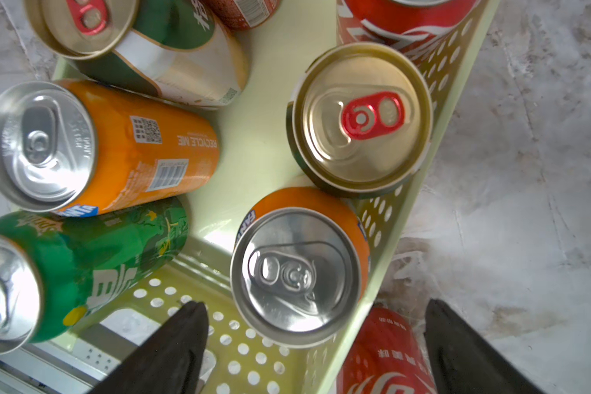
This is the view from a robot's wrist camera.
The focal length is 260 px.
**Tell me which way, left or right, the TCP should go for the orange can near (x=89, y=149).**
For the orange can near (x=89, y=149), it's left.

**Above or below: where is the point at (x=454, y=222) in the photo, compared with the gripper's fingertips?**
In the photo, the point at (x=454, y=222) is above the gripper's fingertips.

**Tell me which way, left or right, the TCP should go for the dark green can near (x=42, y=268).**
For the dark green can near (x=42, y=268), it's left.

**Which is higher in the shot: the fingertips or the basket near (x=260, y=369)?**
The fingertips are higher in the shot.

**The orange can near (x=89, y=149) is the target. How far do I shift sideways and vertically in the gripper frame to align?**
You'd move 10.0 centimeters left and 4.2 centimeters up.

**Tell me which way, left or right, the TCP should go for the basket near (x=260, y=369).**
For the basket near (x=260, y=369), it's left.

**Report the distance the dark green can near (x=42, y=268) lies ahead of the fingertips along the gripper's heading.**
2.5 centimeters along the approach axis.

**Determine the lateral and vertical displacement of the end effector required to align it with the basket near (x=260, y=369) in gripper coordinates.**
The gripper should go 4.0 centimeters left and 11.6 centimeters down.

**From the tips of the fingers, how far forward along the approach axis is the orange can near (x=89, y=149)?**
4.2 centimeters.

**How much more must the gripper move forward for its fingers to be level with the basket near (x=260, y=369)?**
4.3 centimeters forward.

